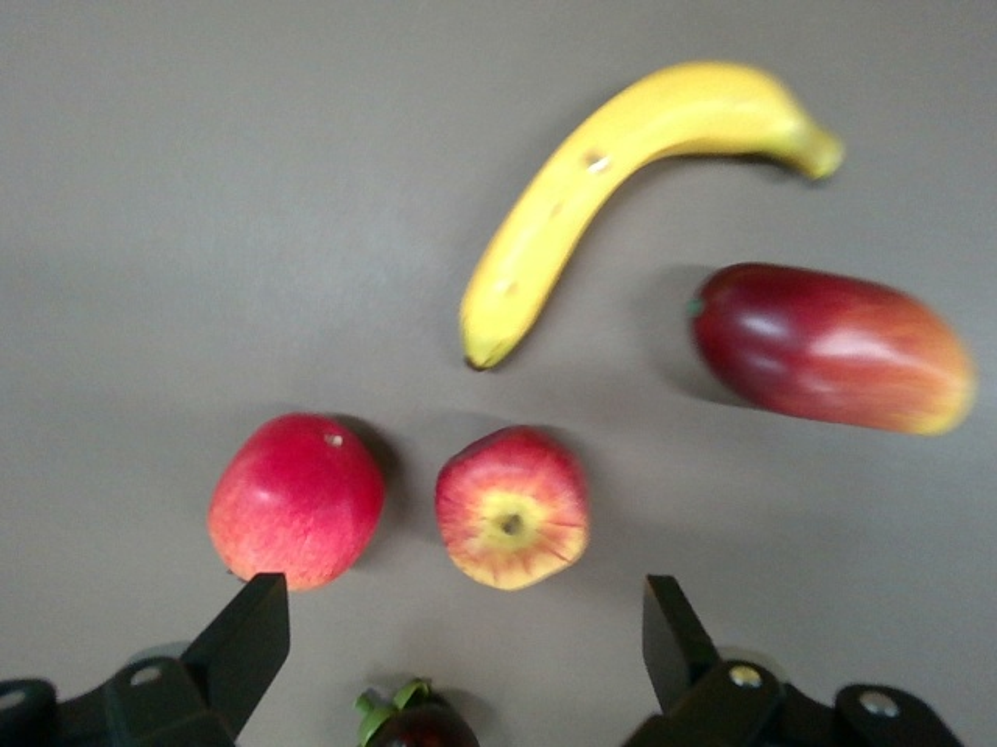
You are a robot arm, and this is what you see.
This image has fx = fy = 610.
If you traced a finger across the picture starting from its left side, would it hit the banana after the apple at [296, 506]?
yes
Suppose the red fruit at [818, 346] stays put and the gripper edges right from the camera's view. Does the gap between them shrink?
yes
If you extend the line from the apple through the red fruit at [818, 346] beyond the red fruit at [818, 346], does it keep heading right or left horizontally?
right
